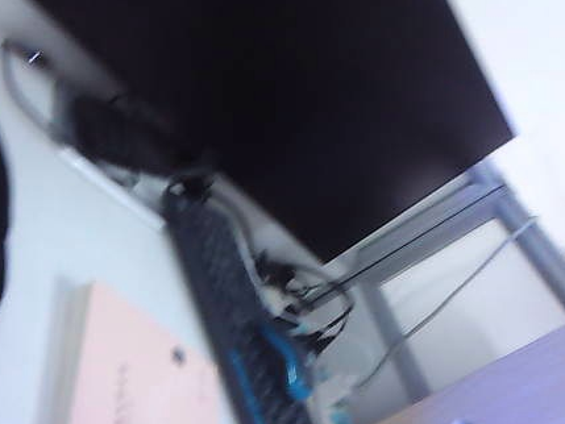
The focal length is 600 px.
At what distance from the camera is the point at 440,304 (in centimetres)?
96.7

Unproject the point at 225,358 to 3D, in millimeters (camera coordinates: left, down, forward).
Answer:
(58, 151, 615)

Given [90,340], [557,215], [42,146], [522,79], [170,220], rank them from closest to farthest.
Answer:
[90,340]
[42,146]
[170,220]
[522,79]
[557,215]

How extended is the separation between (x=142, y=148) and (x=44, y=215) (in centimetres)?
21.0

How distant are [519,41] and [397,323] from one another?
0.47 meters

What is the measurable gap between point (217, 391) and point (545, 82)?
2.214 feet

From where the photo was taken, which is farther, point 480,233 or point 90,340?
point 480,233

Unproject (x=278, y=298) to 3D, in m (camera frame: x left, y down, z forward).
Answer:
(0.006, 0.138, 0.951)

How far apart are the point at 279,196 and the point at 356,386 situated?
37.0 centimetres

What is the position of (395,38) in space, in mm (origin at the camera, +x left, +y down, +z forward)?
(-122, -187, 645)

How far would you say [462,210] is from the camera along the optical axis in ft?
3.32

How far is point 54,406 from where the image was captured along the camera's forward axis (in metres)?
0.40

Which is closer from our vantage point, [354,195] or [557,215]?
[354,195]

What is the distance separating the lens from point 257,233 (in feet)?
3.06

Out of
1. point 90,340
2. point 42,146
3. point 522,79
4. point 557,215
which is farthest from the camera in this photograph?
point 557,215

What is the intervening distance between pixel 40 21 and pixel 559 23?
2.234ft

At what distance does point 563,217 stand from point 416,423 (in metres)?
0.57

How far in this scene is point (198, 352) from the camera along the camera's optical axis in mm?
600

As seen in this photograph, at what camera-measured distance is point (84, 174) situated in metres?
0.61

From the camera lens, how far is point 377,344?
0.97 m

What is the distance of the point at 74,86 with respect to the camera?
2.241ft

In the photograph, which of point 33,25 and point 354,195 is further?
point 354,195

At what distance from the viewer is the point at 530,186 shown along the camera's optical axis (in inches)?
41.60
